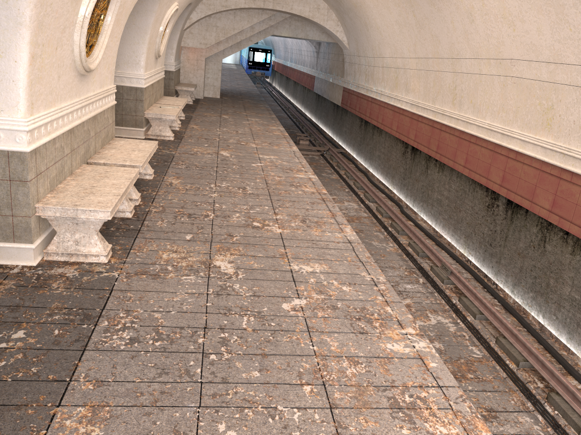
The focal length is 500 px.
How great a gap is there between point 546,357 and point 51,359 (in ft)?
16.9

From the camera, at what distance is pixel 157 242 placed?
16.4 ft

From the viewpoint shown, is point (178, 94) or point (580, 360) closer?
point (580, 360)

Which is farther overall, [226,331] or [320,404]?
[226,331]

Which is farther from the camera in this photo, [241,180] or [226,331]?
[241,180]

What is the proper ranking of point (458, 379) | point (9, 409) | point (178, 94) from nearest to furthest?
point (9, 409)
point (458, 379)
point (178, 94)

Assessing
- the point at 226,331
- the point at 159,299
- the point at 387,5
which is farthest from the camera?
the point at 387,5

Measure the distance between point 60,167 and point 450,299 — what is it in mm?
5156

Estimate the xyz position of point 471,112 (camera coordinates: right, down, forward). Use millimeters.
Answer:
(2998, -1746, 8347)

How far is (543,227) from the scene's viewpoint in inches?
256

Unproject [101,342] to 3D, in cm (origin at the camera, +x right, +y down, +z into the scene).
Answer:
(-124, 82, 330)

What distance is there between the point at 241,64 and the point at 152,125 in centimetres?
4383

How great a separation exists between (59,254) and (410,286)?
490 cm

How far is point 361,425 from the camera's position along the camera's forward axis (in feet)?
9.27

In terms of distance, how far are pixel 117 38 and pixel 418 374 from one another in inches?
222

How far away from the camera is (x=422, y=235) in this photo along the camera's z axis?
9.29 meters

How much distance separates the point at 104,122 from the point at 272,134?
19.5ft

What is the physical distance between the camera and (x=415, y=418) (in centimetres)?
294

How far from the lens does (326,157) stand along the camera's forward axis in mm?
15499

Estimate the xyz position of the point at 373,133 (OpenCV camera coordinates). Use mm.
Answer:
(2298, -2345, 14003)

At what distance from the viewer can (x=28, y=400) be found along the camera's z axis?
8.95 feet

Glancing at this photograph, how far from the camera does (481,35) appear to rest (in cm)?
758

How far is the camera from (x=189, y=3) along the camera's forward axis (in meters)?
13.0
